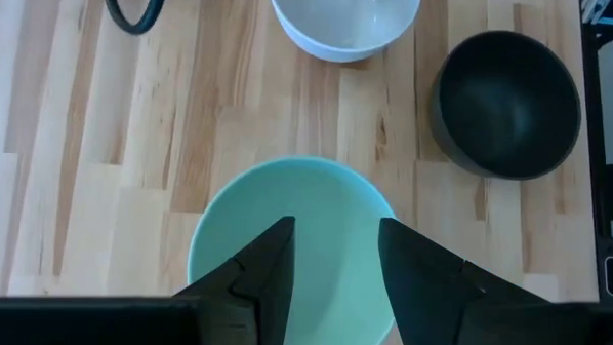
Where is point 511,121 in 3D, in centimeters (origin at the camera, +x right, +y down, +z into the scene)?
(23.6, -5.9, 37.7)

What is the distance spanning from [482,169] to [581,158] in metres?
0.21

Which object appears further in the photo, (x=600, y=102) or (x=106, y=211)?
(x=600, y=102)

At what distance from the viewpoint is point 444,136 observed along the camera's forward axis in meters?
0.32

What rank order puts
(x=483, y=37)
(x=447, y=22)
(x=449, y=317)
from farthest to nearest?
(x=447, y=22) → (x=483, y=37) → (x=449, y=317)

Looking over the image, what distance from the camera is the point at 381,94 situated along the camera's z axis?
1.281 feet

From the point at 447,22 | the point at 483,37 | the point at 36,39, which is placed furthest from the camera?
the point at 447,22

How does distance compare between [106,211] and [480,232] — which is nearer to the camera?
[106,211]

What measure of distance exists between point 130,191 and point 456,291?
35.2 centimetres

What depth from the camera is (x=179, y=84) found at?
1.206 feet

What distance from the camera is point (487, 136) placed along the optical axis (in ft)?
1.25

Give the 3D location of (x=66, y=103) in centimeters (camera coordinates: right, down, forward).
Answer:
(-25.3, -7.3, 35.2)

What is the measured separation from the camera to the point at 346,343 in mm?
235

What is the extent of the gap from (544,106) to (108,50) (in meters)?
0.48

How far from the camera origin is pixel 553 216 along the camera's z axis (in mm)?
391

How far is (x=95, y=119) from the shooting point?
352mm

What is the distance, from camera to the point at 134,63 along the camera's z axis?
36.6 centimetres

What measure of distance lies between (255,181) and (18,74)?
309mm

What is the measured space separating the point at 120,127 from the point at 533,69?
0.45 m

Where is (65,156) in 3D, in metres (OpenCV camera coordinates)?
(-0.248, -0.016, 0.343)

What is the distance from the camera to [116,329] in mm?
35

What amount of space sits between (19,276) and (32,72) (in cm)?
20.9

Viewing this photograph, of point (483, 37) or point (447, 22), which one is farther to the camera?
point (447, 22)
